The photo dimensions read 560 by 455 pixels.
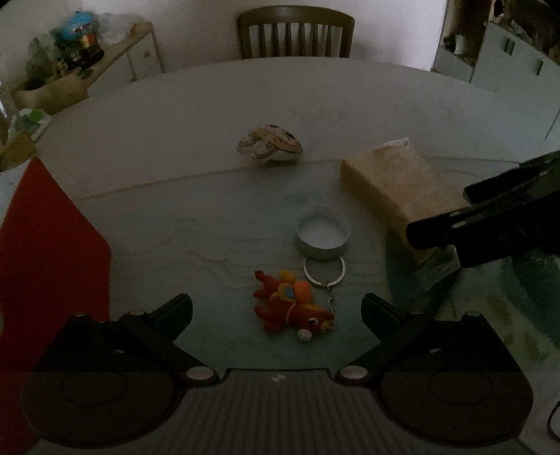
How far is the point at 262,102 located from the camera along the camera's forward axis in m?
0.305

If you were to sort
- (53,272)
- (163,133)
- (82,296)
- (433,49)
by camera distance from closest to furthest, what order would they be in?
1. (53,272)
2. (82,296)
3. (163,133)
4. (433,49)

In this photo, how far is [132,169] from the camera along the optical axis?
244mm

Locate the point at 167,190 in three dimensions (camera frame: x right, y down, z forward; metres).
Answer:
(-0.101, -0.039, 0.224)

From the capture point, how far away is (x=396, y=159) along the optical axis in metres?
0.201

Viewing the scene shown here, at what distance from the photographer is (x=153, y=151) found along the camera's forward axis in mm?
258

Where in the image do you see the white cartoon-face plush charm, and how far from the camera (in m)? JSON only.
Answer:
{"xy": [270, 147], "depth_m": 0.213}

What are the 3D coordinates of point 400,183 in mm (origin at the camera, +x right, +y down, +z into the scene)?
(96, -38, 185)

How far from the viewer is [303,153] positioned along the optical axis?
0.804 ft

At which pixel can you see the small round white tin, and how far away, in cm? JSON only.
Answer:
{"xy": [323, 236], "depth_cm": 19.2}

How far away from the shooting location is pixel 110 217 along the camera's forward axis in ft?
0.686

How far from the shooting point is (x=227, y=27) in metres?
0.787

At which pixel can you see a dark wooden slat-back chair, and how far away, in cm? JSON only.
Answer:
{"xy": [296, 33], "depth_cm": 83.3}

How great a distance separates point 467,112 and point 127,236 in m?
0.509

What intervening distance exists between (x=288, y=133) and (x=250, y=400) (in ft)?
0.716

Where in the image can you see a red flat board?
(46,252)

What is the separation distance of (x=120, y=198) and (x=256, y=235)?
0.474ft

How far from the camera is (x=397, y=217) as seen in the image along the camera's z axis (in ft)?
0.587

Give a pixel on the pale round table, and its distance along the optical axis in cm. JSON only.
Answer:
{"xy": [196, 116], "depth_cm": 29.3}

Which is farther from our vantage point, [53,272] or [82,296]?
[82,296]

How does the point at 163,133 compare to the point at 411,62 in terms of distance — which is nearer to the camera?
the point at 163,133

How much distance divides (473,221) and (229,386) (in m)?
0.123
